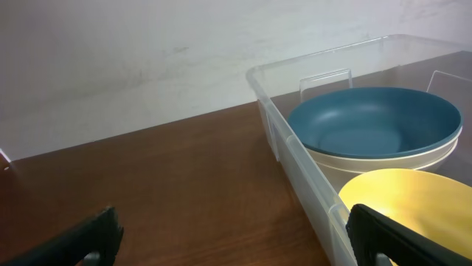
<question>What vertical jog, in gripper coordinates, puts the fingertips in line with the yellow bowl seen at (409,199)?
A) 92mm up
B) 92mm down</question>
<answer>B</answer>
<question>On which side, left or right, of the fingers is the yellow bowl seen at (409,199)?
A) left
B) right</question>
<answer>B</answer>
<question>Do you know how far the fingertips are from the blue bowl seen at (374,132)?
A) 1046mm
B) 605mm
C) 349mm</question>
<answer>C</answer>
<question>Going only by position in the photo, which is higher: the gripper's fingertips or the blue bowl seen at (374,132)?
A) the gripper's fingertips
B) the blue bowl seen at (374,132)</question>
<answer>B</answer>
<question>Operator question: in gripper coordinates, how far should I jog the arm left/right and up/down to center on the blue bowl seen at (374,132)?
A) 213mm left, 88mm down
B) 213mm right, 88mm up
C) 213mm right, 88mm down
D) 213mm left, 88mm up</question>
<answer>C</answer>
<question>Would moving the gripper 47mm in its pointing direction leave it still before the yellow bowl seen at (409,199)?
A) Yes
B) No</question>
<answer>A</answer>
